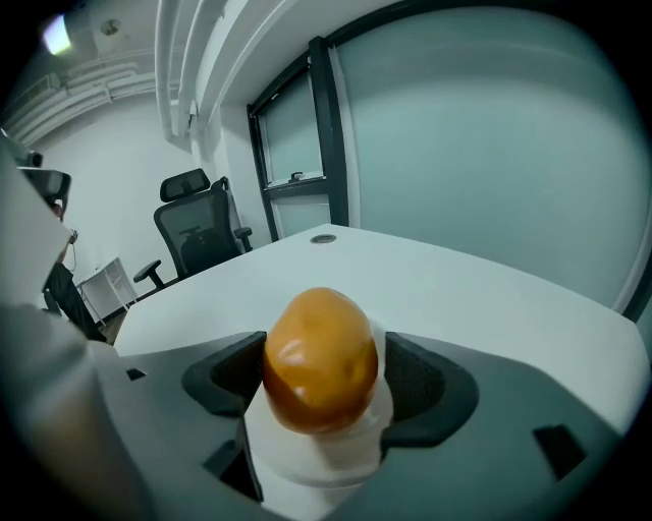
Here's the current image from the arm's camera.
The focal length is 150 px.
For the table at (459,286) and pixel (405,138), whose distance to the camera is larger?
Pixel (405,138)
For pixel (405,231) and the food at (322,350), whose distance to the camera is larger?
Pixel (405,231)
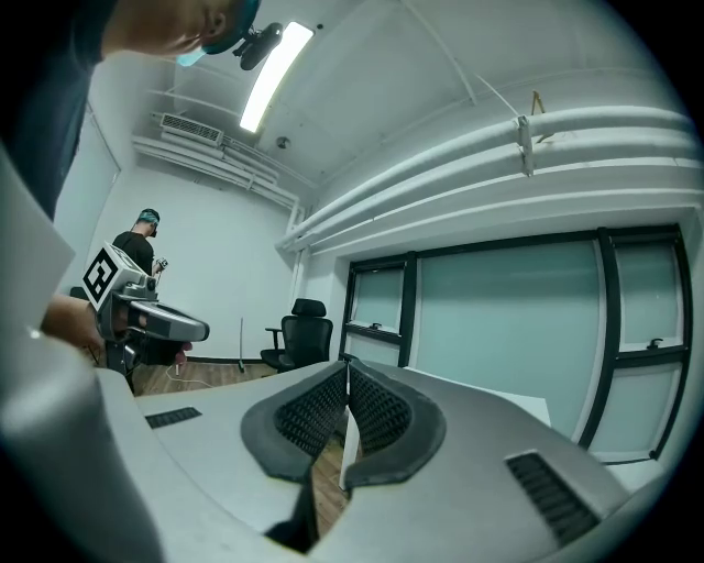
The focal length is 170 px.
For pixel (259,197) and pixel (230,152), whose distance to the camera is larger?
Pixel (259,197)
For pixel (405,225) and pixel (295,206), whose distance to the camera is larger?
Pixel (295,206)
